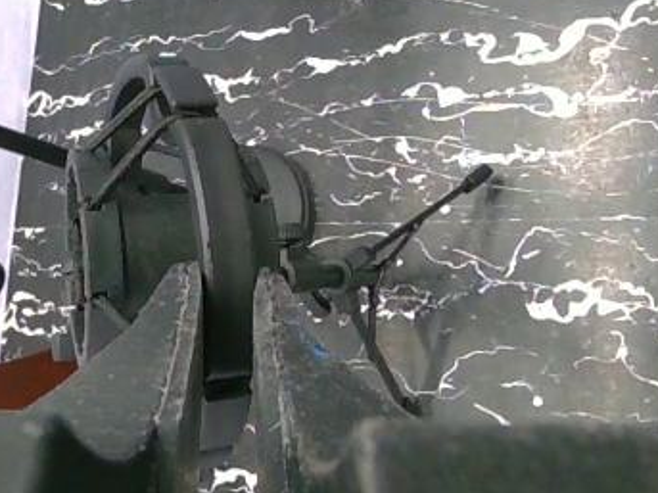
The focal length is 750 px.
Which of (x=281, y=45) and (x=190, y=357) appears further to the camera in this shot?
(x=281, y=45)

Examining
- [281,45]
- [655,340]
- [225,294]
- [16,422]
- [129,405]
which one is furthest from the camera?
[281,45]

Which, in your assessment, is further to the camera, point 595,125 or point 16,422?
point 595,125

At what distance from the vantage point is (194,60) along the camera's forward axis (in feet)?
2.133

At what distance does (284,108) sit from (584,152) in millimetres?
229

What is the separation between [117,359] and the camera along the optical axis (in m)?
0.095

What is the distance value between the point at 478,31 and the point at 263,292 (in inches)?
17.79

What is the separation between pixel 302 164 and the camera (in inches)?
23.12

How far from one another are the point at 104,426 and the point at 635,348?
17.51 inches

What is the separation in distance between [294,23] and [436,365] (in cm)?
29.2

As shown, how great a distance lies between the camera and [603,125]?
0.490 m

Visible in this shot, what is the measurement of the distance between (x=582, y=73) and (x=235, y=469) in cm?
37.5

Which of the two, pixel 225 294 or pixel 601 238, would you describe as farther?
pixel 601 238

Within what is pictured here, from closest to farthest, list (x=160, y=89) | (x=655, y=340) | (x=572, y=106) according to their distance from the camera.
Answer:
(x=160, y=89) → (x=655, y=340) → (x=572, y=106)

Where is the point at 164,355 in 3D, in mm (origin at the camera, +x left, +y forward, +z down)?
(21, 96, 14)

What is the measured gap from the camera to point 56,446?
0.039 metres

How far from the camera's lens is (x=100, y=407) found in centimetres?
7.9

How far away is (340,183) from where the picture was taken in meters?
0.570

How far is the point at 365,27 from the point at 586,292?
0.252 metres

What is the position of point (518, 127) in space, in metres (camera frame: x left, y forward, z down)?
(-0.125, 0.514, -0.080)

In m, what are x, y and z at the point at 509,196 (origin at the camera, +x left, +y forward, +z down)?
(-0.117, 0.511, -0.034)

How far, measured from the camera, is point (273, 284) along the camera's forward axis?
132 mm

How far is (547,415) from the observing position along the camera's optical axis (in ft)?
1.593
